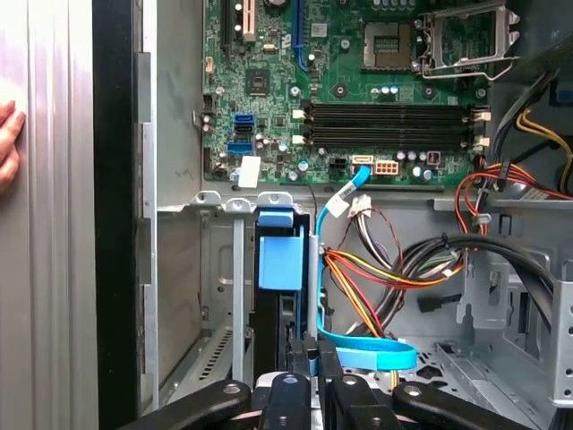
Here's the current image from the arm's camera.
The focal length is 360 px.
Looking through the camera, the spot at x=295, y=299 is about 7 in away.
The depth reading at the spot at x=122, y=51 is 6 in.
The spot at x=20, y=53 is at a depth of 13 in.
